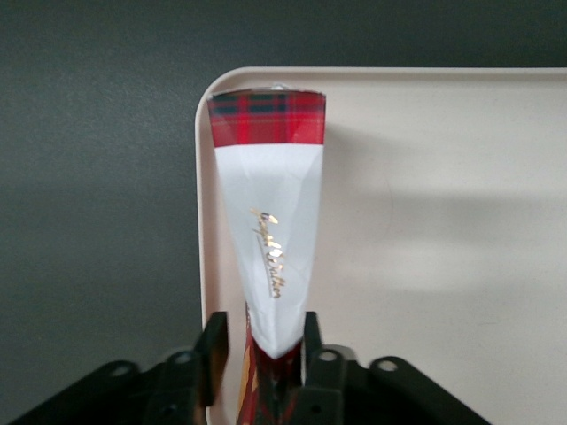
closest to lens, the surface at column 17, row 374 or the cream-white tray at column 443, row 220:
cream-white tray at column 443, row 220
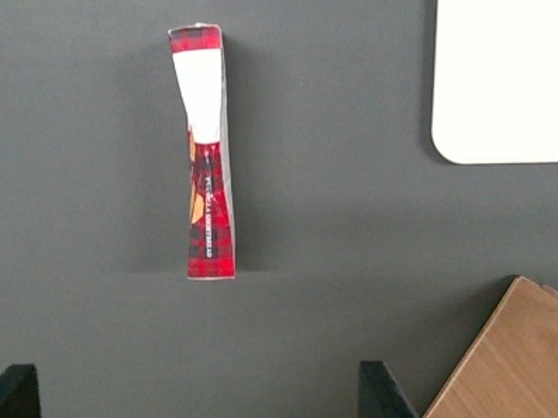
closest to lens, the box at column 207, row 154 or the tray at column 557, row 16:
box
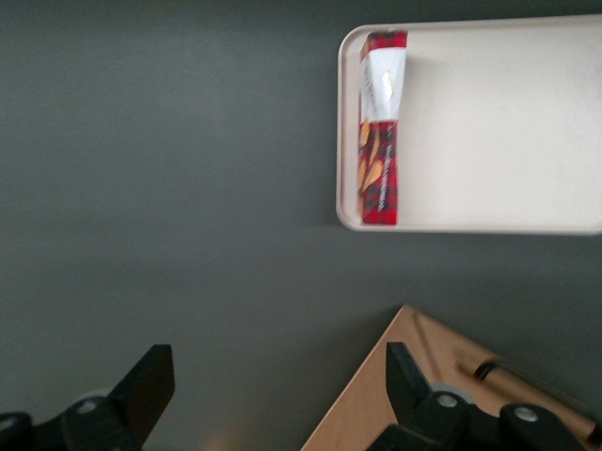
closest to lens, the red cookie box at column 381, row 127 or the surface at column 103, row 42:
red cookie box at column 381, row 127
